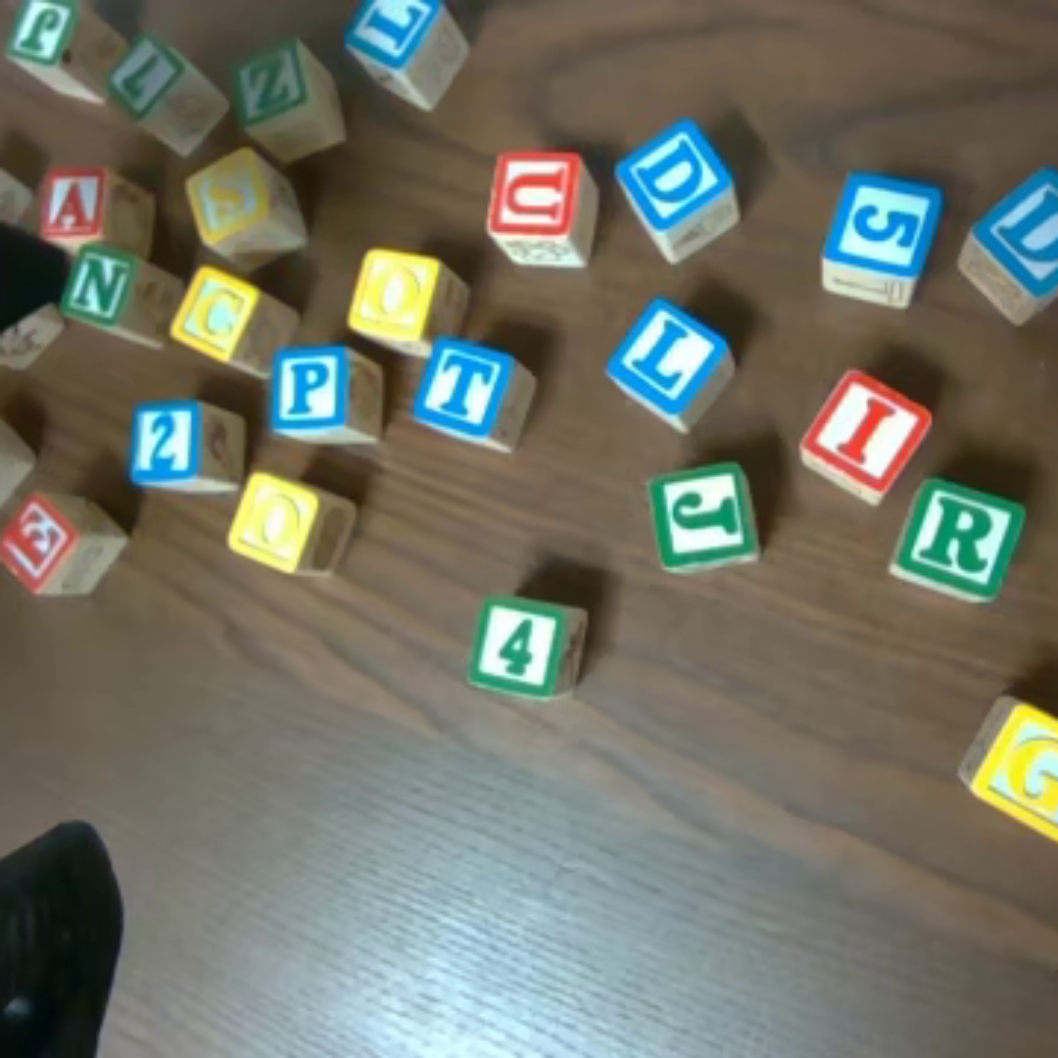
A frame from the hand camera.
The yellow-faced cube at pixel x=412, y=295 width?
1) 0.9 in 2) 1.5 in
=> 2
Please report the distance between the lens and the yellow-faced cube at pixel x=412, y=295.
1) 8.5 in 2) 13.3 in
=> 2
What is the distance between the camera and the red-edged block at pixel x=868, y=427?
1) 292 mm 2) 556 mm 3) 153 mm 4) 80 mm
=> 1
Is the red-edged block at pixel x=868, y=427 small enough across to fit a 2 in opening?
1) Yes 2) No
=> 1
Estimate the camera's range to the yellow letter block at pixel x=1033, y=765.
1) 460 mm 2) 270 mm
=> 2
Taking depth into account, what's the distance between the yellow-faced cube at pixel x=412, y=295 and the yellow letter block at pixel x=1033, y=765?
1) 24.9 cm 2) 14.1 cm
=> 1
